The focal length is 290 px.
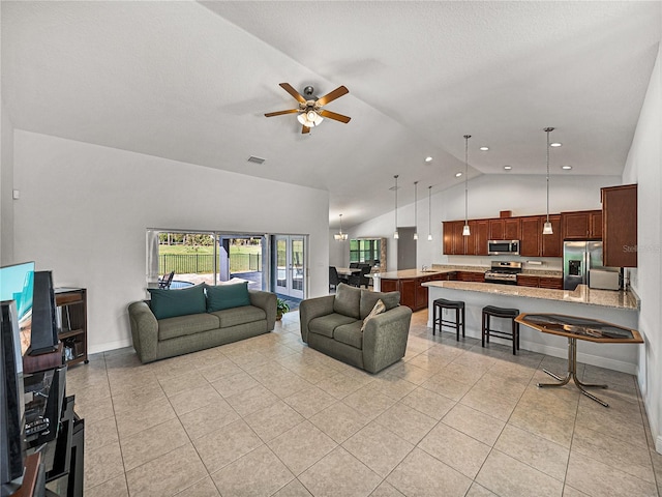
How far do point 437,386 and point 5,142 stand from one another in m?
5.20

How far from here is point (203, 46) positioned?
2684 millimetres

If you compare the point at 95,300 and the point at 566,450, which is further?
the point at 95,300

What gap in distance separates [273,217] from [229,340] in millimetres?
2613

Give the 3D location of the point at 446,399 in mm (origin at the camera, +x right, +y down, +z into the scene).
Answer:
(1127, 1470, 2877)

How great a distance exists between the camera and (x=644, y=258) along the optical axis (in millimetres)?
2826

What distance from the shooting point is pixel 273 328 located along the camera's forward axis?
5145 millimetres

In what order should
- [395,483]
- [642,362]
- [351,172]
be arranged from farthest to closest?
[351,172] > [642,362] > [395,483]

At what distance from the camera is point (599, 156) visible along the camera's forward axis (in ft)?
15.0

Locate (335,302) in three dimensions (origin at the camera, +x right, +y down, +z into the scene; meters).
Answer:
(0.07, 0.84, 4.58)

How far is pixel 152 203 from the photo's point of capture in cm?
453

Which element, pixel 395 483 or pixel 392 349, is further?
pixel 392 349

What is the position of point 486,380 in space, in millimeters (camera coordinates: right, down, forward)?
(1725, 1461, 3264)

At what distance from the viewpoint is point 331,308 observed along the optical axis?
181 inches

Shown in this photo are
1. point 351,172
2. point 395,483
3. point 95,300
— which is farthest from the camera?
point 351,172

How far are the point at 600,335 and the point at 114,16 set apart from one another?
4.93 metres

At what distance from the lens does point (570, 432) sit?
2371 millimetres

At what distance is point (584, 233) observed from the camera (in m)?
6.30

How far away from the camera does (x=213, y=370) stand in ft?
11.7

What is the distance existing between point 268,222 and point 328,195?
184 centimetres

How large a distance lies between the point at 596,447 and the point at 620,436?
325 mm

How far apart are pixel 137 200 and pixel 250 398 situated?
11.0 ft

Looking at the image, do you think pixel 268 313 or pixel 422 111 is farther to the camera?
pixel 268 313
